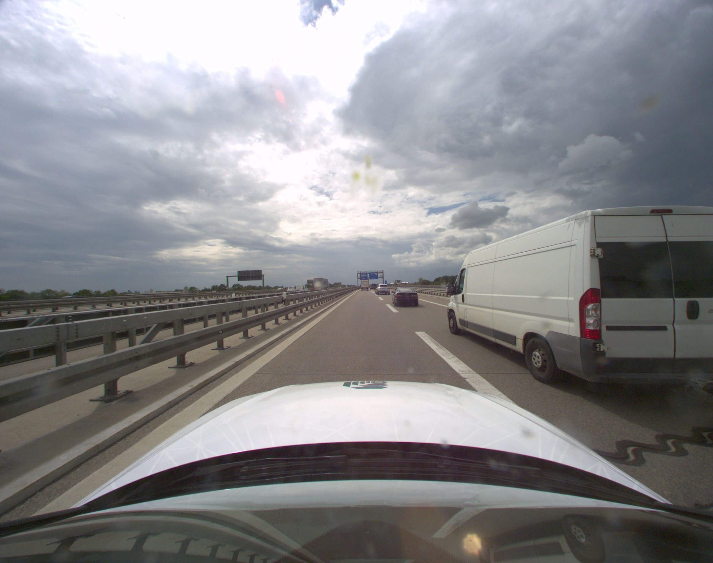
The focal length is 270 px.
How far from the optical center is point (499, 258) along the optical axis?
5308 millimetres

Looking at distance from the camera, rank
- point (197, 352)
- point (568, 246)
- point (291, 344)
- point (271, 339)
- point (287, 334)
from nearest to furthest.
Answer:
1. point (568, 246)
2. point (197, 352)
3. point (291, 344)
4. point (271, 339)
5. point (287, 334)

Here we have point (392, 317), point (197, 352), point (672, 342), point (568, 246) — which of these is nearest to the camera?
point (672, 342)

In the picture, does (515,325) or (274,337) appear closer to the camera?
(515,325)

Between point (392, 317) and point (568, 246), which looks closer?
point (568, 246)

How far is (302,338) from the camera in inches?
299

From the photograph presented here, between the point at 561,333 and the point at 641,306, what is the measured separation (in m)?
1.06

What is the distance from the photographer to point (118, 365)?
129 inches

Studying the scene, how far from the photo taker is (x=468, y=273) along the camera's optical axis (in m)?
7.04

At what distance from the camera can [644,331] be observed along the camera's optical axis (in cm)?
263

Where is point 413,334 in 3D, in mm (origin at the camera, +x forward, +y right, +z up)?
(8004, 1564, -1616)

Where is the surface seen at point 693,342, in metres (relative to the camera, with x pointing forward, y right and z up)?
(2.64, 3.29, -0.61)

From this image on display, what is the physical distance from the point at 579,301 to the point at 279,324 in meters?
8.93

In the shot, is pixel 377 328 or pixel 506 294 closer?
pixel 506 294

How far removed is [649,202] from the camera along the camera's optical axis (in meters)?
2.74

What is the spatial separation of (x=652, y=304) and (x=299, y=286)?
55815 millimetres

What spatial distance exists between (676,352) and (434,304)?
56.8 feet

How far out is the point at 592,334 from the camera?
3096 mm

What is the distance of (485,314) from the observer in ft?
19.2

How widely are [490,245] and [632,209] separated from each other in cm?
314

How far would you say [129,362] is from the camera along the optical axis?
3.41m

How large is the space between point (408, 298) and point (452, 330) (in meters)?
8.58

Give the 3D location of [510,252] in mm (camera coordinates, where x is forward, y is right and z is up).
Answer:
(4920, 2759, 498)
